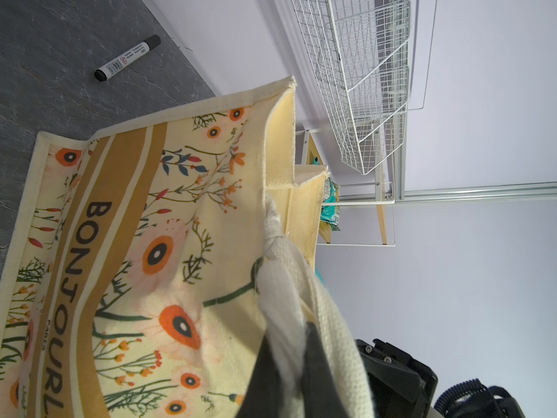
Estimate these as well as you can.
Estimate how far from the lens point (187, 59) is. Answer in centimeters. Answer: 46.9 centimeters, roughly.
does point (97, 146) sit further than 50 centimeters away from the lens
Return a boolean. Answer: false
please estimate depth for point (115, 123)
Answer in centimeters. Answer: Approximately 33.9 centimeters.
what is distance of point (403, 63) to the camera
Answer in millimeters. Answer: I'd estimate 414 millimeters.
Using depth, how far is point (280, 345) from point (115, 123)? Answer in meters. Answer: About 0.385 meters.
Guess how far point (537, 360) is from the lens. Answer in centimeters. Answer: Looks like 60.9 centimeters.
